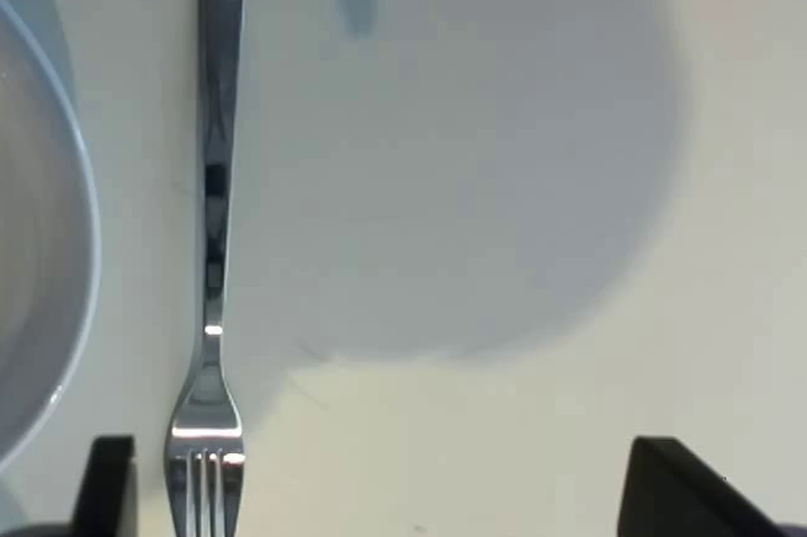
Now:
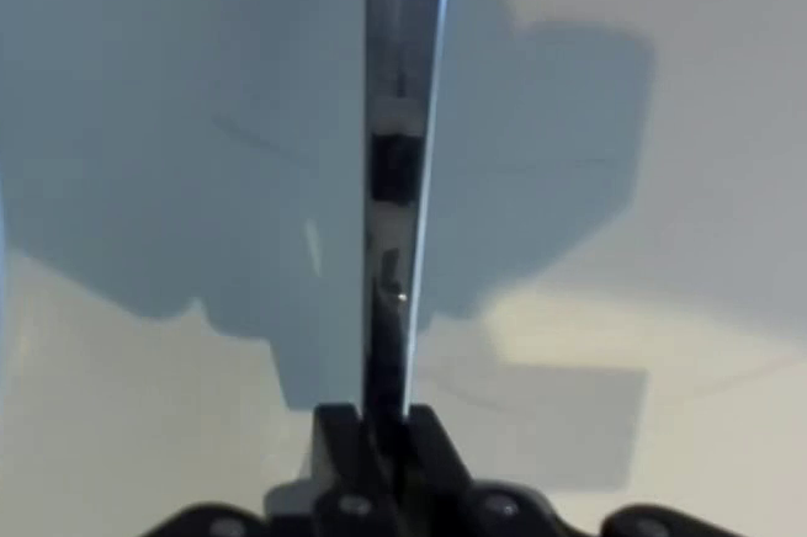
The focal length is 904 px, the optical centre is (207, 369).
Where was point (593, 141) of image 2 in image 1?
[383, 205]
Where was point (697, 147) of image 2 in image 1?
[441, 210]
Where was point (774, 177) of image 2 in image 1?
[485, 229]
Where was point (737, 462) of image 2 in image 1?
[475, 399]
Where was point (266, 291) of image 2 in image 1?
[195, 286]
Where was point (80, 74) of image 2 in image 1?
[90, 155]
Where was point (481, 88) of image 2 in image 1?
[319, 172]
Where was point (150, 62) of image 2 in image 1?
[132, 150]
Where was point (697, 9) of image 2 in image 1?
[437, 135]
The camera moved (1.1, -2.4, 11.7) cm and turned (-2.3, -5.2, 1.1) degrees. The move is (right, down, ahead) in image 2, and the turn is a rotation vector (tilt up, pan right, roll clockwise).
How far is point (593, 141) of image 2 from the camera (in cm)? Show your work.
Same point in image 1: (383, 205)
Lens distortion: small
With the camera's turn undone = (383, 205) rotated by (2.3, 5.2, -1.1) degrees = (468, 159)
Shift in x = 468 - 593 = -125 px
Pixels from centre = 468 - 207 = 261 px
Depth = (focal length * move right - pixels from centre * move ahead) / shift = (904 * 1.1 - 261 * 11.7) / (-125) = (994.4 - 3053.7) / (-125) = -2059.3 / (-125) = 16.5 cm
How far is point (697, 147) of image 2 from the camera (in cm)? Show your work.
Same point in image 1: (441, 210)
Lens distortion: small
With the camera's turn undone = (441, 210) rotated by (2.3, 5.2, -1.1) degrees = (530, 162)
Shift in x = 530 - 697 = -167 px
Pixels from centre = 530 - 207 = 323 px
Depth = (focal length * move right - pixels from centre * move ahead) / shift = (904 * 1.1 - 323 * 11.7) / (-167) = (994.4 - 3779.1) / (-167) = -2784.7 / (-167) = 16.7 cm
